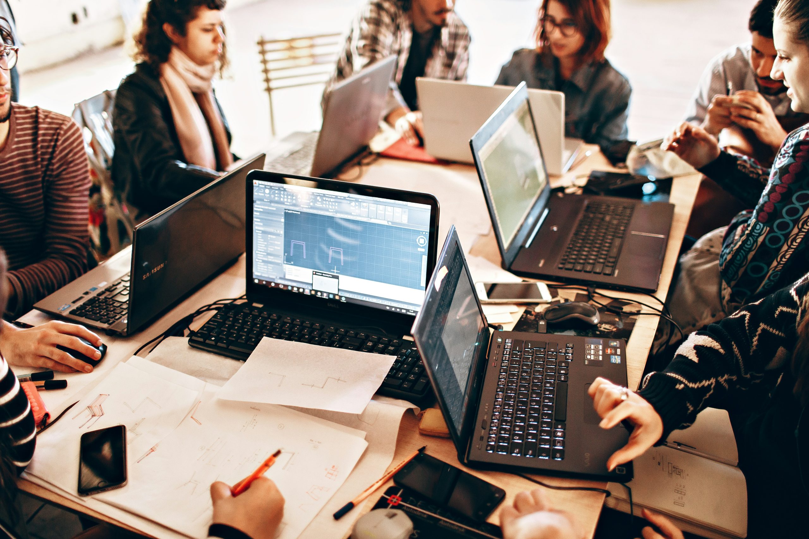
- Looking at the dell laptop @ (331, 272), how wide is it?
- 32 cm
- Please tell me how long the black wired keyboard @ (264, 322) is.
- 39 cm
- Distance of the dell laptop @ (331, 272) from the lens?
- 141 cm
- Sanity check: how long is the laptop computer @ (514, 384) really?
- 41 cm
